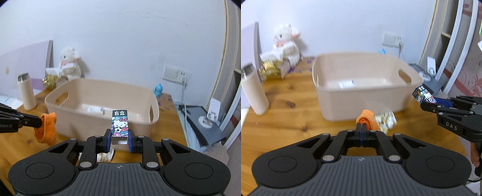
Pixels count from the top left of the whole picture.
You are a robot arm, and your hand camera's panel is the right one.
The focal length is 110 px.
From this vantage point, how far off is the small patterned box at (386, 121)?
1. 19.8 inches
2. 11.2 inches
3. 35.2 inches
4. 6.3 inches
2. 11.2 inches

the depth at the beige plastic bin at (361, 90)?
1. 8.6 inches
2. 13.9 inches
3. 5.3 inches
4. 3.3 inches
1. 8.6 inches

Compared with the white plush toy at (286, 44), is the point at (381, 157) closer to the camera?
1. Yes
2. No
1. Yes

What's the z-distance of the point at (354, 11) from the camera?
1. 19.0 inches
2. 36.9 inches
1. 19.0 inches

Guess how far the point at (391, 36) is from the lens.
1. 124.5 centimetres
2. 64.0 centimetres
2. 64.0 centimetres

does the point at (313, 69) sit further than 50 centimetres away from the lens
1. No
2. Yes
1. No

